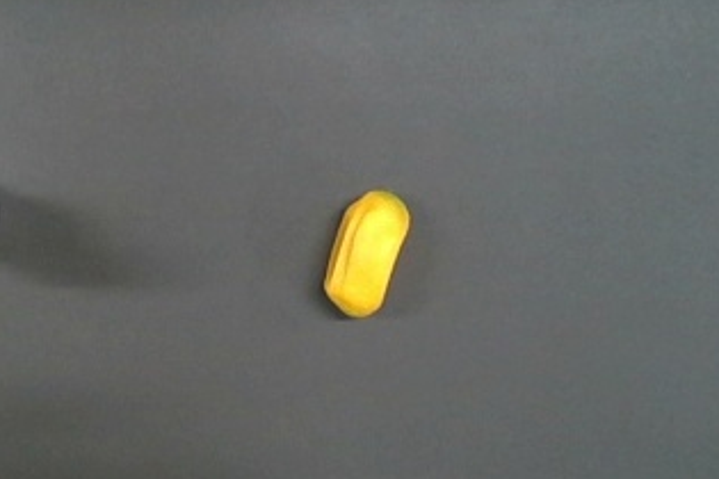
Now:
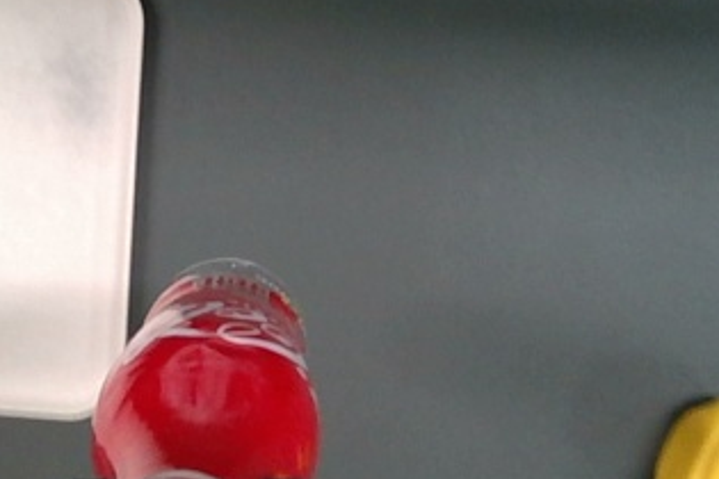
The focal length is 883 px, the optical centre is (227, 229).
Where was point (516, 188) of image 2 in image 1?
[172, 25]
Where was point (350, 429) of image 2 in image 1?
[53, 252]
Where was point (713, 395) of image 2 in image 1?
[366, 192]
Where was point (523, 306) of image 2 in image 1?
[191, 129]
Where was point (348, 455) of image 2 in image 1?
[54, 275]
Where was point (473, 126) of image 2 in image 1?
out of view
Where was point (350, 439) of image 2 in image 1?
[54, 260]
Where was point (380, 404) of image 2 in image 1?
[76, 228]
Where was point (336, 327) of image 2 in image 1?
[30, 162]
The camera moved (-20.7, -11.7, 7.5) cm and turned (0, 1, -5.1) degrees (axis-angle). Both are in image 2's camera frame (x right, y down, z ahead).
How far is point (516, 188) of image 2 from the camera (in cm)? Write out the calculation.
Match in image 1: (172, 25)
Lens distortion: small
Corrected for the turn = (172, 25) rotated by (0, -1, 5.1) degrees = (175, 20)
Disparity in x = 175 − 516 = -341 px
Pixels from centre = 175 − 227 = -52 px
Depth = (focal length × move right − pixels from centre × move ahead) / disparity = (883 × (-20.7) − (-52) × 7.5) / (-341) = (-18278.1 − (-390)) / (-341) = -17888.1 / (-341) = 52.5 cm
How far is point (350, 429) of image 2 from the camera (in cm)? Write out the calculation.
Match in image 1: (53, 252)
Lens distortion: small
Corrected for the turn = (53, 252) rotated by (0, -1, 5.1) degrees = (36, 236)
Disparity in x = 36 − 350 = -314 px
Pixels from centre = 36 − 227 = -191 px
Depth = (focal length × move right − pixels from centre × move ahead) / disparity = (883 × (-20.7) − (-191) × 7.5) / (-314) = (-18278.1 − (-1432.5)) / (-314) = -16845.6 / (-314) = 53.6 cm
